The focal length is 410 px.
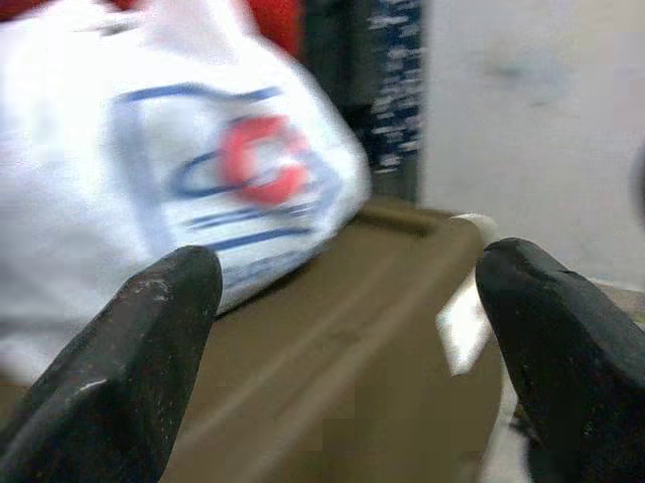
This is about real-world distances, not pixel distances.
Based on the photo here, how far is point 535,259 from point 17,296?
255 mm

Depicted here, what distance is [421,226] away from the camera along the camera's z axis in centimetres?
37.6

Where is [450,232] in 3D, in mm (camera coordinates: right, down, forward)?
(110, -7, 358)

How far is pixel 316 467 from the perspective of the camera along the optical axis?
0.202 metres

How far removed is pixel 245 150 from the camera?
25.5 centimetres

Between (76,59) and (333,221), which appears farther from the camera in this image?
(333,221)

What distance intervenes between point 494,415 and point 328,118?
1.012 ft

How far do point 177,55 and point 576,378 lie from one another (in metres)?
0.258

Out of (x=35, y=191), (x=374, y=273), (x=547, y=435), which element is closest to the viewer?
(x=547, y=435)

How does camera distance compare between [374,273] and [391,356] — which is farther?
[374,273]

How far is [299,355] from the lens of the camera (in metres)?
0.240

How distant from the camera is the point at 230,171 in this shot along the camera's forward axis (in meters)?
0.254

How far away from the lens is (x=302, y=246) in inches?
11.60

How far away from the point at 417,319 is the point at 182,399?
0.703ft

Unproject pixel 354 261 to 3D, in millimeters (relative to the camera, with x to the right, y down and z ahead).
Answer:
(24, 16, 339)

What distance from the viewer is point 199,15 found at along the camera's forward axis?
0.789ft

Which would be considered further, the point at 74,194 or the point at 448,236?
the point at 448,236

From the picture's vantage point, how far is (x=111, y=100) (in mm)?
229

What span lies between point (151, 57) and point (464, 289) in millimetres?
271

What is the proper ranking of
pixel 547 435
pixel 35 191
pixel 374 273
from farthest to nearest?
1. pixel 374 273
2. pixel 35 191
3. pixel 547 435

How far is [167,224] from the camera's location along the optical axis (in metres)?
0.240

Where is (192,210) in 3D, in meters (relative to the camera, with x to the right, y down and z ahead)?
(-0.080, -0.019, 0.250)

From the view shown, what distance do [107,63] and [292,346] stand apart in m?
0.200
